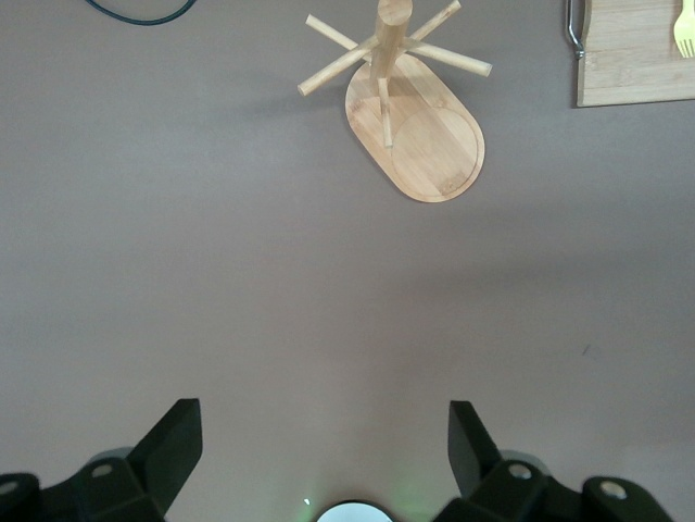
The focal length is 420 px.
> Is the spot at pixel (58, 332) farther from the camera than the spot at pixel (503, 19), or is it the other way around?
The spot at pixel (58, 332).
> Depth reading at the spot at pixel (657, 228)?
606 mm.
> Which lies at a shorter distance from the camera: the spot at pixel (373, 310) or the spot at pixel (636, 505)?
The spot at pixel (636, 505).
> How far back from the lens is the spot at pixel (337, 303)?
640 mm.
